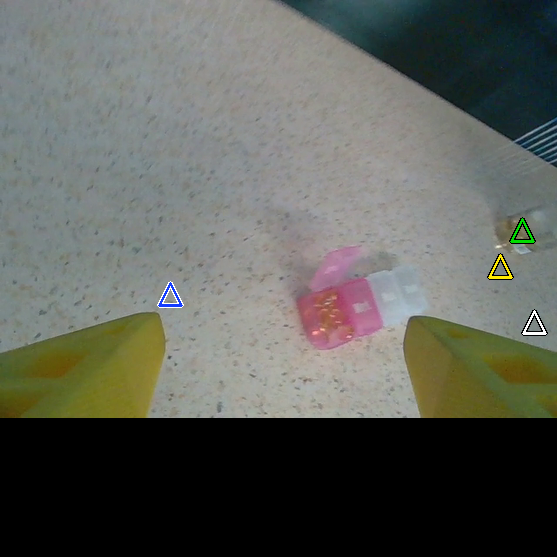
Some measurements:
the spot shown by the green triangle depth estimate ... 403 millimetres
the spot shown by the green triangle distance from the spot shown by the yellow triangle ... 50 millimetres
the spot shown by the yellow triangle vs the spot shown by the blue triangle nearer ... the spot shown by the blue triangle
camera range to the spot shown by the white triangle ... 393 millimetres
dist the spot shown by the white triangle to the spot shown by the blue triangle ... 418 millimetres
